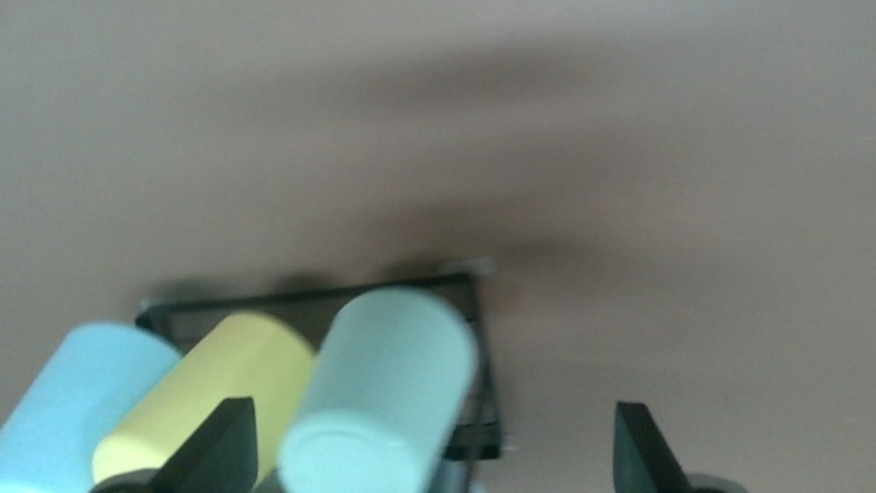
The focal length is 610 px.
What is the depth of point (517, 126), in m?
0.346
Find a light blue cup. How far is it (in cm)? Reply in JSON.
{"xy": [363, 443], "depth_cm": 22.6}
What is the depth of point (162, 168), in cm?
37.4
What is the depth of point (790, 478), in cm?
40.1
